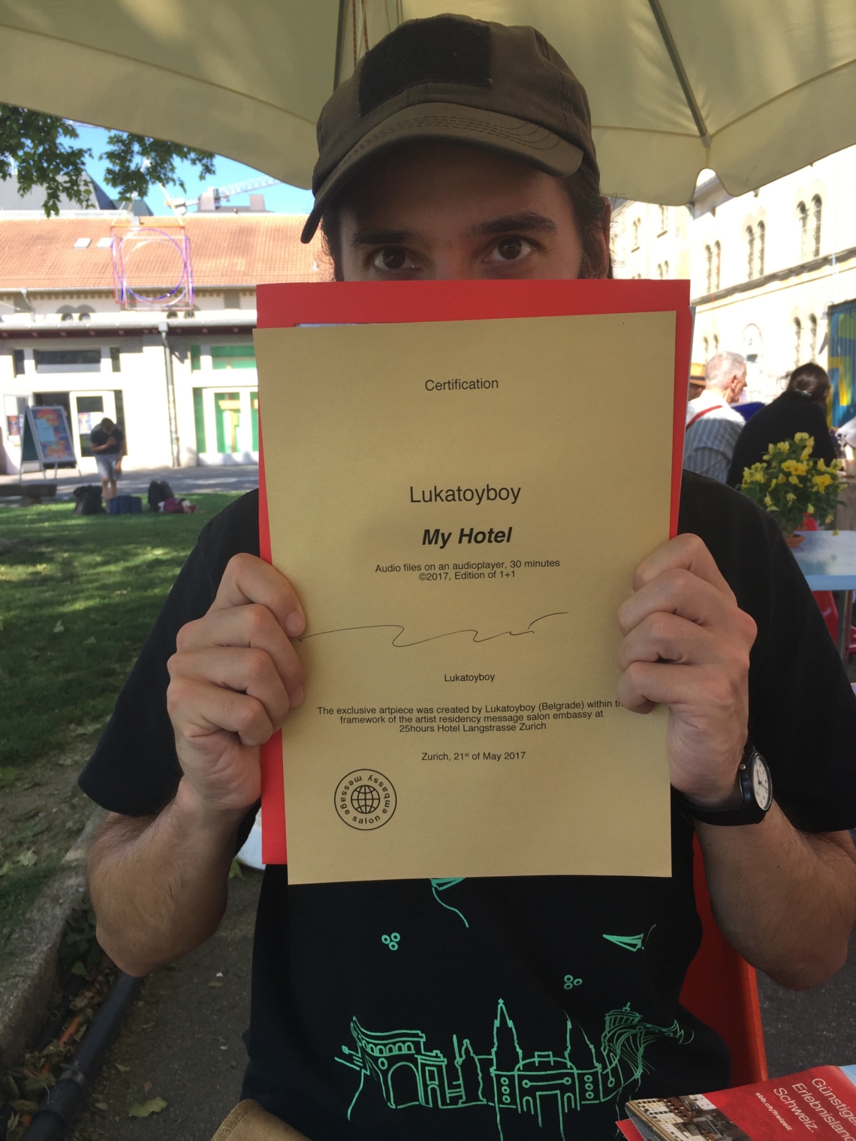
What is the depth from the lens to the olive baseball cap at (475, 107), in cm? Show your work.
Opposite edges: (313, 173), (589, 105)
Actual size across the line of sight ≈ 17.2 cm
Apparent size = √((589 - 313)² + (173 - 105)²) = 284 px
Focal length ≈ 960 px
Distance = focal length · actual size / apparent size = 960 · 17.2 / 284 = 58.1 cm
